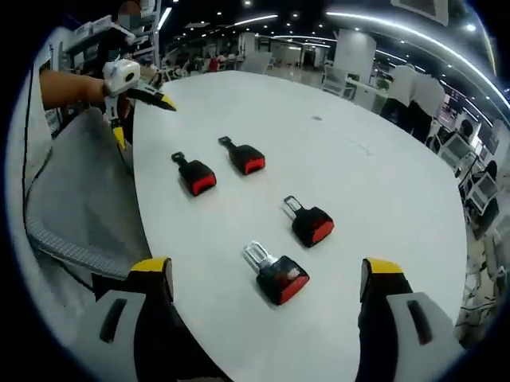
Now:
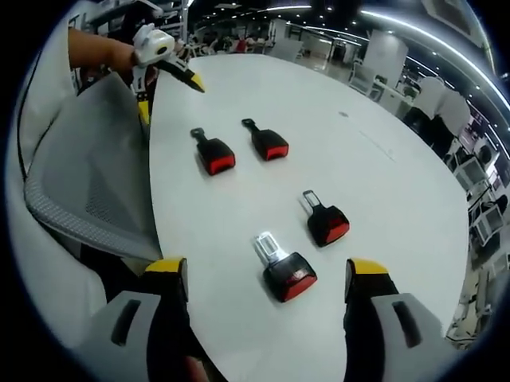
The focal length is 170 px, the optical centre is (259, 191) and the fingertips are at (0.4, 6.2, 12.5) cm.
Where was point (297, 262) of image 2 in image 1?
[287, 265]
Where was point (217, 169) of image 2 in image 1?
[199, 189]
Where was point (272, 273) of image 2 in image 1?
[265, 278]
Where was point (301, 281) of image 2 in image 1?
[294, 282]
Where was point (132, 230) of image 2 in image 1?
[125, 255]
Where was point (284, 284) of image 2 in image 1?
[278, 287]
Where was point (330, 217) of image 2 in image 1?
[313, 218]
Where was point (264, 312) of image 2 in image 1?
[261, 316]
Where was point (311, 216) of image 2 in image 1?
[294, 220]
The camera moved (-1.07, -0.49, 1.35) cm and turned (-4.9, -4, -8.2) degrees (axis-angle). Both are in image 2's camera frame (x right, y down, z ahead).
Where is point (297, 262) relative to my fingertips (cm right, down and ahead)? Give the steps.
Same point in image 1: (287, 265)
Lens distortion: too large to triangulate
Depth ≈ 17.7 cm
Right of the camera ≈ 4.3 cm
Down from the camera ≈ 8.0 cm
From the fingertips = (right, down, depth) − fingertips = (4.3, 8.0, 17.7) − (0.4, 6.2, 12.5) = (3.9, 1.8, 5.2) cm
Between the fingers? no
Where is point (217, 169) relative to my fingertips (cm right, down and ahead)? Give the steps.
Same point in image 1: (199, 189)
Lens distortion: small
With the camera's turn undone = (199, 189) rotated by (4.9, 4, 8.2) degrees = (214, 167)
Disparity in x = 214 − 217 = -3 px, too small to triangulate
Depth ≈ 27.0 cm
Right of the camera ≈ -7.0 cm
Down from the camera ≈ -3.7 cm
From the fingertips = (right, down, depth) − fingertips = (-7.0, -3.7, 27.0) − (0.4, 6.2, 12.5) = (-7.4, -9.9, 14.5) cm
Between the fingers? no
